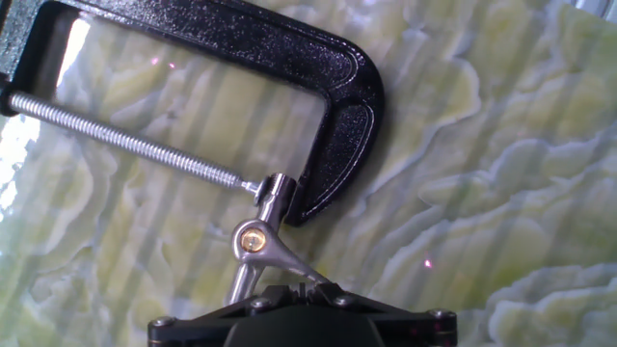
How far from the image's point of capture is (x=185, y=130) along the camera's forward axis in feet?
1.080

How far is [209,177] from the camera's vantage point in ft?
1.014

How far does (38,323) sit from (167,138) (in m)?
0.180

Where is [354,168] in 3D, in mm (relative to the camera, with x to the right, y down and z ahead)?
(30, -1, 307)

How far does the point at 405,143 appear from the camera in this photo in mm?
319

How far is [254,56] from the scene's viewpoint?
309mm

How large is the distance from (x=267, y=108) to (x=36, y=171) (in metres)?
0.186

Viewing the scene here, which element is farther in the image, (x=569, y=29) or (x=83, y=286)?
(x=83, y=286)

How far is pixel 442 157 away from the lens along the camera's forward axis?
318 millimetres

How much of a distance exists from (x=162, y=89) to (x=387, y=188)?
0.604ft

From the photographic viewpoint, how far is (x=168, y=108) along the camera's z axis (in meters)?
0.329

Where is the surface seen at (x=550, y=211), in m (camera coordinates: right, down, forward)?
(0.172, 0.030, 0.315)

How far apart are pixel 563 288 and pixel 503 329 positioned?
52 mm

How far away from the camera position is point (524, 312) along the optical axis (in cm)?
31.9

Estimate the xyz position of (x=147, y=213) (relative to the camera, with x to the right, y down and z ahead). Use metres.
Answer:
(-0.126, 0.033, 0.334)

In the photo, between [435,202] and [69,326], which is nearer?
[435,202]

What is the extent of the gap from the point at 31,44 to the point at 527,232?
386 millimetres

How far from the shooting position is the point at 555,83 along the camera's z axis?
1.021 feet

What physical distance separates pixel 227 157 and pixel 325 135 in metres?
0.078

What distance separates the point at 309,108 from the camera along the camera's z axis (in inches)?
12.72
